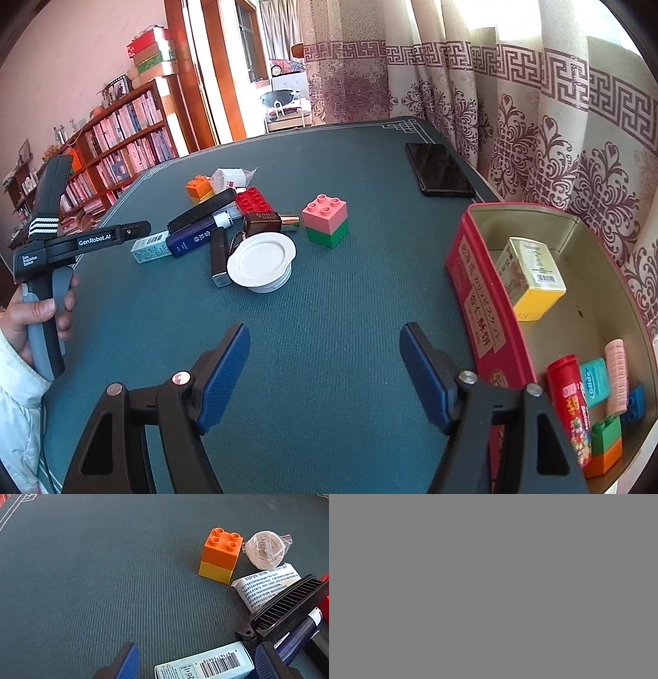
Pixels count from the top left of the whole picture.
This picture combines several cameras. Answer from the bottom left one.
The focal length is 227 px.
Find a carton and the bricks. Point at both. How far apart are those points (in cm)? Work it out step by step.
Carton: pixel (205, 674), depth ≈ 13.8 cm
Bricks: pixel (221, 555), depth ≈ 20.2 cm
Offset in the image plane ≈ 8.5 cm
Depth offset = 20.2 - 13.8 = 6.4 cm
Straight-line distance = √(offset in the image plane² + depth offset²) = √(8.5² + 6.4²) = 10.6 cm
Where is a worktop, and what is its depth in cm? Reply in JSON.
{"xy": [70, 581], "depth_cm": 20.2}
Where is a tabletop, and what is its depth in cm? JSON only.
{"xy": [59, 600], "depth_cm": 18.6}
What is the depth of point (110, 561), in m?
0.227
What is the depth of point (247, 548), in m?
0.214
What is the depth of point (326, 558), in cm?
28.3
